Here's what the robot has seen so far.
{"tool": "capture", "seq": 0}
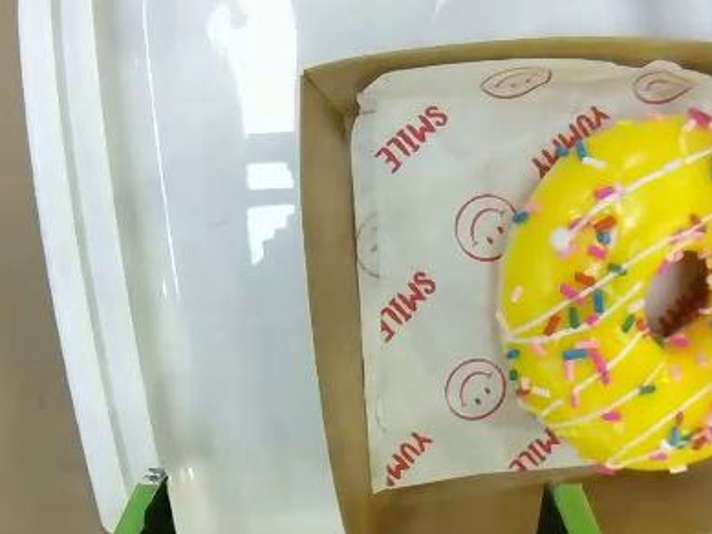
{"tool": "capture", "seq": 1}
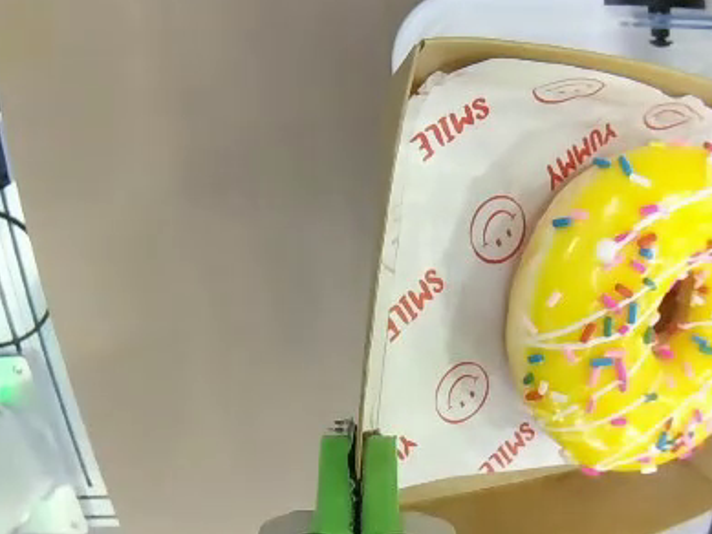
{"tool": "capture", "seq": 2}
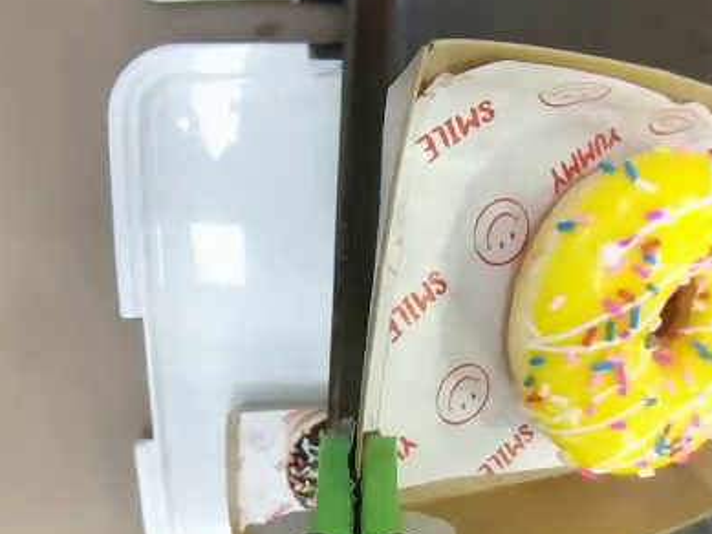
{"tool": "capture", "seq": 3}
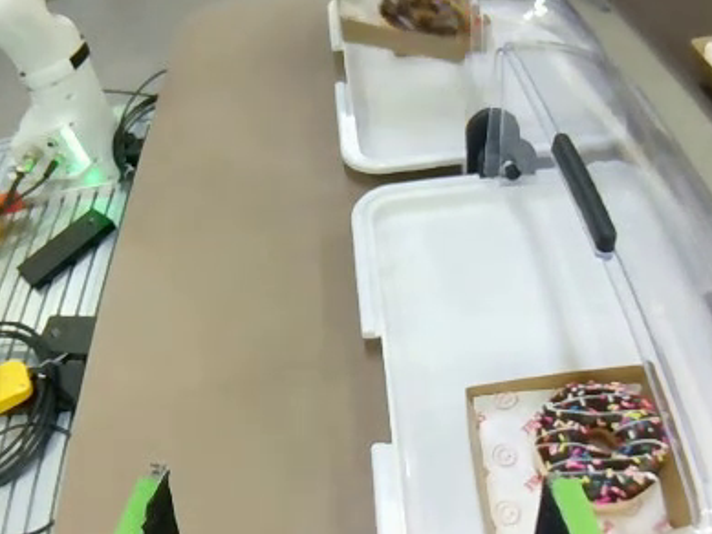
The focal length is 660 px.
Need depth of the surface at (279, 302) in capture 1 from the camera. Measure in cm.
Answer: 44.1 cm
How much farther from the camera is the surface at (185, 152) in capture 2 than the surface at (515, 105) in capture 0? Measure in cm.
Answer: 26.0 cm
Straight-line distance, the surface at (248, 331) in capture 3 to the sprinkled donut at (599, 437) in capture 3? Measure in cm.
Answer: 30.6 cm
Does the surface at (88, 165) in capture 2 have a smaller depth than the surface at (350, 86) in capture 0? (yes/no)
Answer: No
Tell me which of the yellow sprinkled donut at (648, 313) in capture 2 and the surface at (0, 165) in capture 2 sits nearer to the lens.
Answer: The yellow sprinkled donut at (648, 313) in capture 2
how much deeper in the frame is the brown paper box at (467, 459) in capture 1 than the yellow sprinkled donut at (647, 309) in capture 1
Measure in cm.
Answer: 4.0 cm
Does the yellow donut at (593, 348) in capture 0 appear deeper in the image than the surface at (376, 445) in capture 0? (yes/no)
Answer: No
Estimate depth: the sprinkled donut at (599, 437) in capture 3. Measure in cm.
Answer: 41.5 cm
